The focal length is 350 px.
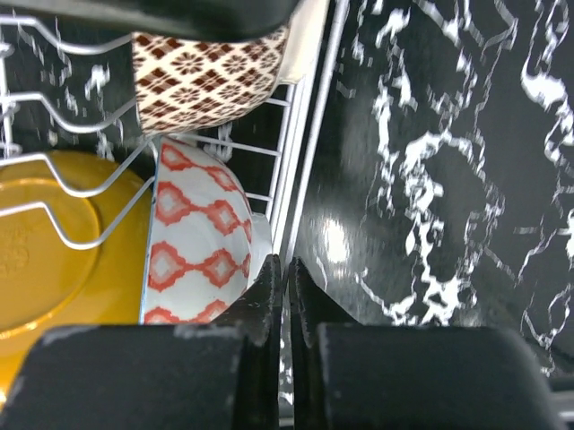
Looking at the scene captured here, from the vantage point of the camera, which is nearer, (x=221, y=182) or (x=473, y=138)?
(x=221, y=182)

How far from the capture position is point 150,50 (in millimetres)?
101

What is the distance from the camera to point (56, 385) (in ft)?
0.099

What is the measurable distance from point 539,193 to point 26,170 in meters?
0.328

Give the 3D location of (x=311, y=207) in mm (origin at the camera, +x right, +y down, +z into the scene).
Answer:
(15, -8, 250)

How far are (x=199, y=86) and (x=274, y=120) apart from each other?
11.1 cm

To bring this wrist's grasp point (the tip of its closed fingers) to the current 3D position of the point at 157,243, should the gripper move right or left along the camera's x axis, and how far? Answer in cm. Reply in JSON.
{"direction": "left", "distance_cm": 4.8}

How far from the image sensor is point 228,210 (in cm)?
15.3

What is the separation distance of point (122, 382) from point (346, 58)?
0.224 metres

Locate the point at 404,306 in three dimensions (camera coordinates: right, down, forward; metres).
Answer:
(0.089, 0.069, 0.274)

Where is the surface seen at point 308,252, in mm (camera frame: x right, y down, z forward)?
(13, 25, 261)

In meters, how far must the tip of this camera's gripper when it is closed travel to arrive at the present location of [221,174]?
0.052

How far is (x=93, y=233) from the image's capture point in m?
0.190

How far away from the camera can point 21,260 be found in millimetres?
184

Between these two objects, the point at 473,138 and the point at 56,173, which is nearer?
the point at 56,173

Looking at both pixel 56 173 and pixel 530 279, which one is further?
pixel 530 279

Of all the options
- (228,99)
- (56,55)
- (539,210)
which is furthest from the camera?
(539,210)

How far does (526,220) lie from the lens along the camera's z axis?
0.246 m

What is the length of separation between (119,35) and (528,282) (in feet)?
1.093

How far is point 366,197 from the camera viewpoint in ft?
0.806

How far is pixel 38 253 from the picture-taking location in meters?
0.185

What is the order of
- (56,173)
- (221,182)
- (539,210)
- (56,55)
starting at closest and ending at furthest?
1. (221,182)
2. (56,173)
3. (56,55)
4. (539,210)

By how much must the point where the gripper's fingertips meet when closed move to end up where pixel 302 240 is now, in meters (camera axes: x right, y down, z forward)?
(0.011, -0.003, 0.109)

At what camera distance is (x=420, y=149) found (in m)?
0.233

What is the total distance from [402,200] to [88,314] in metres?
0.204

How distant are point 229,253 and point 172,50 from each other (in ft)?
0.254

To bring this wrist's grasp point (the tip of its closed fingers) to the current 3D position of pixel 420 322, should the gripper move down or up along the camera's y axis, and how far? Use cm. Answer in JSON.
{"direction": "down", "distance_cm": 6.4}
